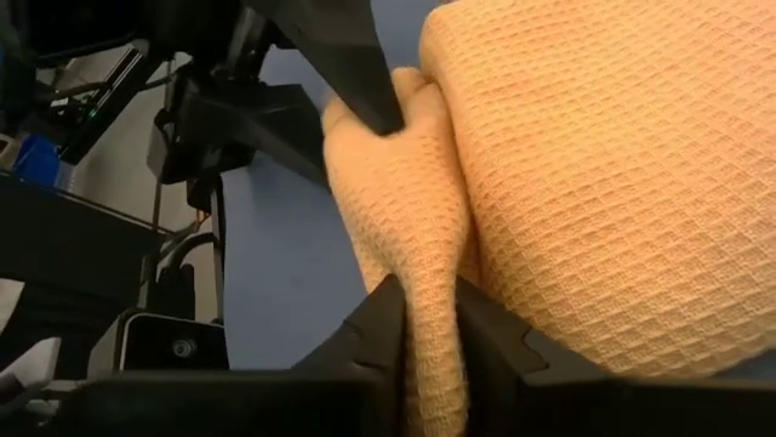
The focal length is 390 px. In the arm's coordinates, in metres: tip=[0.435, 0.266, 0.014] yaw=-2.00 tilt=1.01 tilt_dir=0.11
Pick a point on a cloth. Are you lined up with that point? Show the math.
Cloth: pixel (570, 183)
Going straight down, the gripper lands at: (426, 286)
Offset right in the picture ≈ 0.040 m
Offset up in the picture ≈ 0.024 m
Picture right, in the arm's axes = (cos(yaw), sin(yaw)) = (cos(-2.00), sin(-2.00)) = (-0.416, -0.909)
Picture up, in the arm's axes = (-sin(yaw), cos(yaw)) = (0.909, -0.416)
Move = offset right * picture right + offset up * picture up = 0.040 * (-0.416, -0.909) + 0.024 * (0.909, -0.416) = (0.005, -0.046) m
New position = tip + move = (0.435, 0.266) + (0.005, -0.046) = (0.440, 0.220) m
Distance to move = sqrt(0.005^2 + (-0.046)^2) = 0.046 m
Lined up (within 0.02 m)? 0.046 >= 0.02, so no
